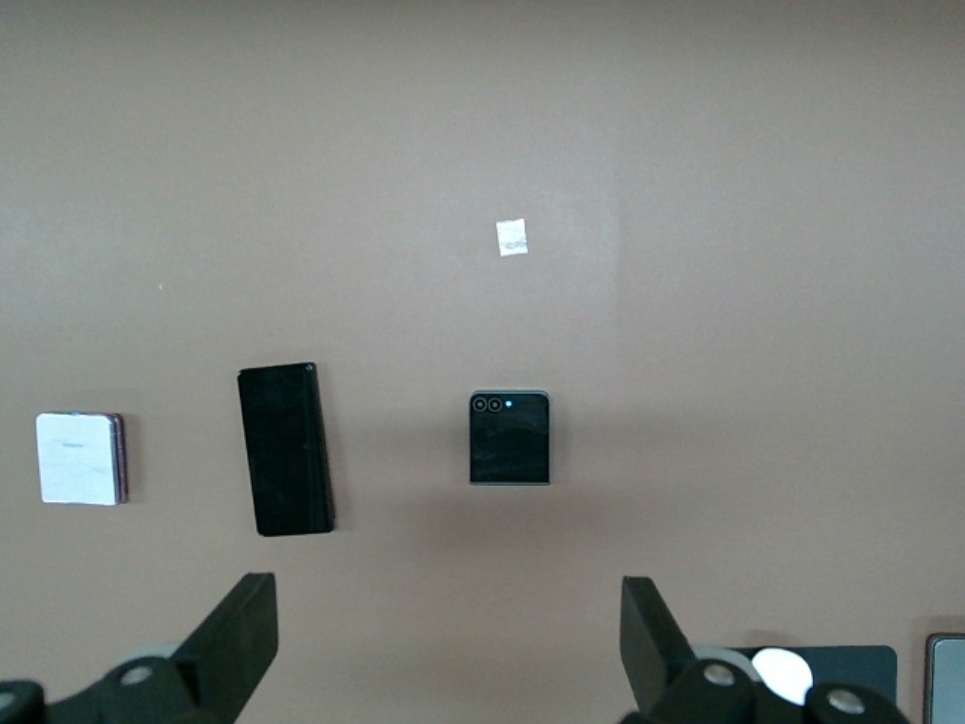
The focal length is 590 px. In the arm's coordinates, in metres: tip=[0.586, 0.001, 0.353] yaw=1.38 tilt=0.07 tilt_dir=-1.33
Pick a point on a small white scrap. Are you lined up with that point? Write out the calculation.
Small white scrap: at (510, 233)
Where the gripper would land: (503, 391)
Gap right in the picture ≈ 0.007 m
Gap up in the picture ≈ 0.137 m
Picture right, in the arm's axes = (cos(yaw), sin(yaw)) = (cos(1.38), sin(1.38)) = (0.190, 0.982)
Picture up, in the arm's axes = (-sin(yaw), cos(yaw)) = (-0.982, 0.190)
Move = gap right * picture right + gap up * picture up = 0.007 * (0.190, 0.982) + 0.137 * (-0.982, 0.190) = (-0.133, 0.033) m
Goal = tip + move = (0.586, 0.001) + (-0.133, 0.033) = (0.453, 0.034) m
Distance to move = sqrt((-0.133)^2 + 0.033^2) = 0.137 m
Lined up (within 0.02 m)? 0.137 >= 0.02, so no
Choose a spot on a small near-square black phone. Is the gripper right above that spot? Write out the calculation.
Small near-square black phone: at (507, 418)
Where the gripper would land: (503, 391)
Gap right in the picture ≈ 0.003 m
Gap up in the picture ≈ -0.025 m
Picture right, in the arm's axes = (cos(yaw), sin(yaw)) = (cos(1.38), sin(1.38)) = (0.190, 0.982)
Picture up, in the arm's axes = (-sin(yaw), cos(yaw)) = (-0.982, 0.190)
Move = gap right * picture right + gap up * picture up = 0.003 * (0.190, 0.982) + (-0.025) * (-0.982, 0.190) = (0.025, -0.002) m
Goal = tip + move = (0.586, 0.001) + (0.025, -0.002) = (0.611, -0.001) m
Distance to move = sqrt(0.025^2 + (-0.002)^2) = 0.025 m
Lined up (within 0.02 m)? 0.025 >= 0.02, so no
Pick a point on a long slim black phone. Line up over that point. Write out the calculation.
Long slim black phone: at (279, 395)
Where the gripper would land: (503, 391)
Gap right in the picture ≈ -0.203 m
Gap up in the picture ≈ -0.004 m
Picture right, in the arm's axes = (cos(yaw), sin(yaw)) = (cos(1.38), sin(1.38)) = (0.190, 0.982)
Picture up, in the arm's axes = (-sin(yaw), cos(yaw)) = (-0.982, 0.190)
Move = gap right * picture right + gap up * picture up = -0.203 * (0.190, 0.982) + (-0.004) * (-0.982, 0.190) = (-0.035, -0.200) m
Goal = tip + move = (0.586, 0.001) + (-0.035, -0.200) = (0.551, -0.199) m
Distance to move = sqrt((-0.035)^2 + (-0.200)^2) = 0.203 m
Already lined up (within 0.02 m)? 0.203 >= 0.02, so no
